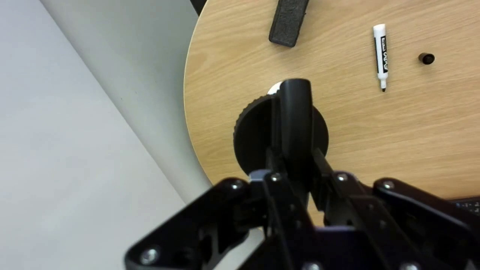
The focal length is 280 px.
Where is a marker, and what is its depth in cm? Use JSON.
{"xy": [379, 28], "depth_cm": 46.2}
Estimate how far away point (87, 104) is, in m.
0.461
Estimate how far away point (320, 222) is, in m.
0.679
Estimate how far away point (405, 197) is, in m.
0.110
